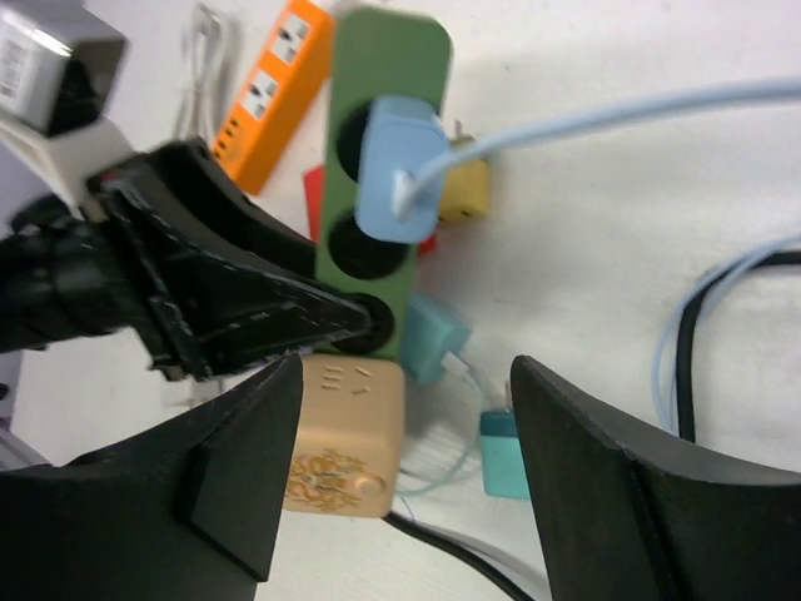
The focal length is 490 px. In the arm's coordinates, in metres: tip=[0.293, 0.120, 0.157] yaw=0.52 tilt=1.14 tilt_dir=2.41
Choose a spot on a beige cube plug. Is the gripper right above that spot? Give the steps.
Beige cube plug: at (346, 456)
Where the gripper would land: (560, 377)
Offset right in the picture ~ -0.060 m
Offset up in the picture ~ -0.035 m
Picture right, in the arm's axes = (cos(yaw), sin(yaw)) = (cos(0.52), sin(0.52)) = (0.868, 0.497)
Picture up, in the arm's axes = (-sin(yaw), cos(yaw)) = (-0.497, 0.868)
Move = offset right * picture right + offset up * picture up = -0.060 * (0.868, 0.497) + (-0.035) * (-0.497, 0.868) = (-0.035, -0.060) m
Target = tip + move = (0.293, 0.120) + (-0.035, -0.060) = (0.258, 0.060) m
Distance to move = sqrt((-0.035)**2 + (-0.060)**2) = 0.069 m
Lined up (within 0.02 m)? 0.069 >= 0.02, so no
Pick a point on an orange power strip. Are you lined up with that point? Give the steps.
Orange power strip: at (290, 69)
Where the gripper would land: (560, 377)
Offset right in the picture ~ -0.183 m
Offset up in the picture ~ 0.236 m
Picture right, in the arm's axes = (cos(yaw), sin(yaw)) = (cos(0.52), sin(0.52)) = (0.868, 0.497)
Picture up, in the arm's axes = (-sin(yaw), cos(yaw)) = (-0.497, 0.868)
Move = offset right * picture right + offset up * picture up = -0.183 * (0.868, 0.497) + 0.236 * (-0.497, 0.868) = (-0.276, 0.114) m
Target = tip + move = (0.293, 0.120) + (-0.276, 0.114) = (0.017, 0.234) m
Distance to move = sqrt((-0.276)**2 + 0.114**2) = 0.299 m
Lined up (within 0.02 m)? 0.299 >= 0.02, so no
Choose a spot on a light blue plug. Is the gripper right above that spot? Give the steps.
Light blue plug: at (404, 137)
Where the gripper would land: (560, 377)
Offset right in the picture ~ 0.002 m
Offset up in the picture ~ 0.074 m
Picture right, in the arm's axes = (cos(yaw), sin(yaw)) = (cos(0.52), sin(0.52)) = (0.868, 0.497)
Picture up, in the arm's axes = (-sin(yaw), cos(yaw)) = (-0.497, 0.868)
Move = offset right * picture right + offset up * picture up = 0.002 * (0.868, 0.497) + 0.074 * (-0.497, 0.868) = (-0.035, 0.065) m
Target = tip + move = (0.293, 0.120) + (-0.035, 0.065) = (0.258, 0.185) m
Distance to move = sqrt((-0.035)**2 + 0.065**2) = 0.074 m
Lined up (within 0.02 m)? 0.074 >= 0.02, so no
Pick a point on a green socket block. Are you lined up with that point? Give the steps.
Green socket block: at (388, 50)
Where the gripper would land: (560, 377)
Offset right in the picture ~ -0.012 m
Offset up in the picture ~ 0.118 m
Picture right, in the arm's axes = (cos(yaw), sin(yaw)) = (cos(0.52), sin(0.52)) = (0.868, 0.497)
Picture up, in the arm's axes = (-sin(yaw), cos(yaw)) = (-0.497, 0.868)
Move = offset right * picture right + offset up * picture up = -0.012 * (0.868, 0.497) + 0.118 * (-0.497, 0.868) = (-0.069, 0.096) m
Target = tip + move = (0.293, 0.120) + (-0.069, 0.096) = (0.224, 0.216) m
Distance to move = sqrt((-0.069)**2 + 0.096**2) = 0.118 m
Lined up (within 0.02 m)? 0.118 >= 0.02, so no
